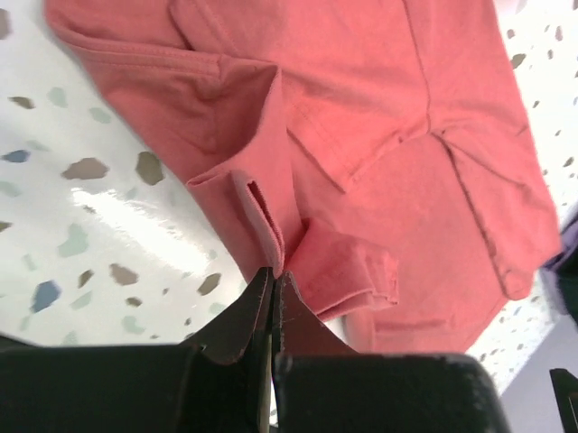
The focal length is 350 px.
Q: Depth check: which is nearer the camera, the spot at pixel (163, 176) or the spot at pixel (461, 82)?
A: The spot at pixel (163, 176) sits closer.
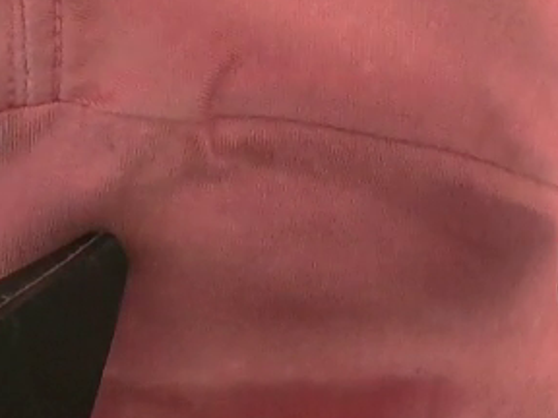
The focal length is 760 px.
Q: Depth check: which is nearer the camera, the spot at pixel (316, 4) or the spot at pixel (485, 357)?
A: The spot at pixel (316, 4) sits closer.
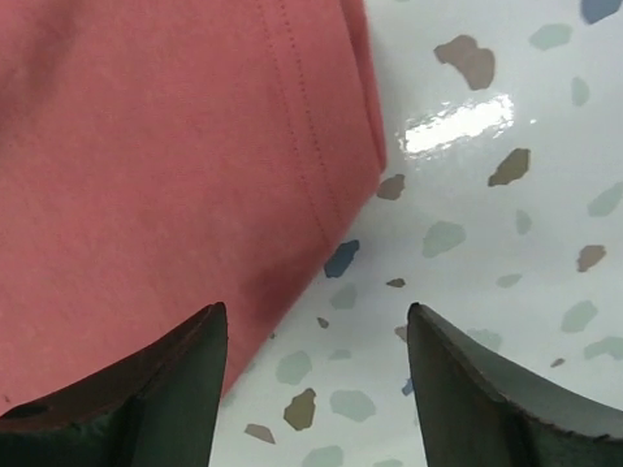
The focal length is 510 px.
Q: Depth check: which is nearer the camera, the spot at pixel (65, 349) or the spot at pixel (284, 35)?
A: The spot at pixel (284, 35) sits closer.
